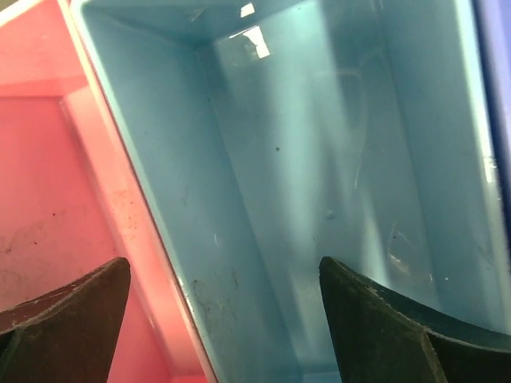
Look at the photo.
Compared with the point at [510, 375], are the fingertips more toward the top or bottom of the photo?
Top.
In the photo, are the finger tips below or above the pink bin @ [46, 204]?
Below.
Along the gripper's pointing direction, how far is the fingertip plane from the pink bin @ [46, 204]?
1.7cm.
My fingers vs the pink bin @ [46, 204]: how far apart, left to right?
7.5cm to the left.
